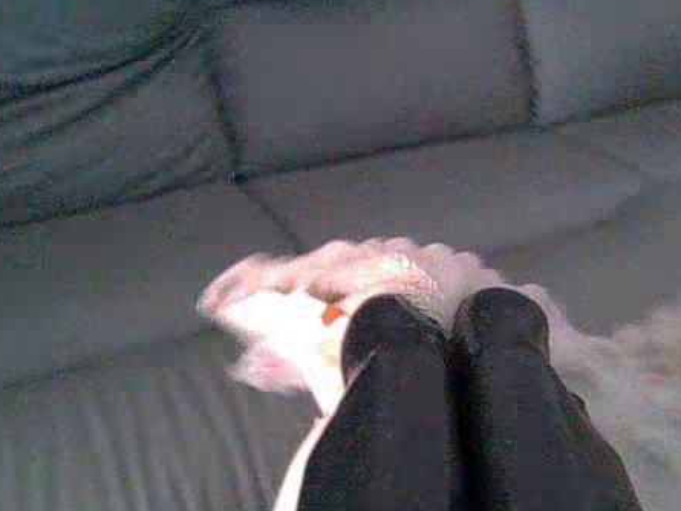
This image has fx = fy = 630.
Input: The pale fabric seen at column 317, row 291 is how far from the camera?
Output: 13.2 cm
Input: The surface at column 58, row 289 is how far from the camera?
Output: 68.7 cm
Input: The surface at column 63, row 69 is how far from the camera?
Output: 80.7 cm
Input: The surface at column 469, row 95 is how far from the camera?
Output: 103.3 cm
Input: The surface at column 245, row 493 is how far from the camera?
Output: 48.9 cm
Input: The surface at column 675, row 187 is how far from the camera?
Output: 87.4 cm
Input: So how far is the pale fabric seen at column 317, row 291 from the surface at column 245, row 493?
Output: 40.6 cm
Input: Can you tell how far the surface at column 334, row 113 is from the camera?
Output: 96.1 cm
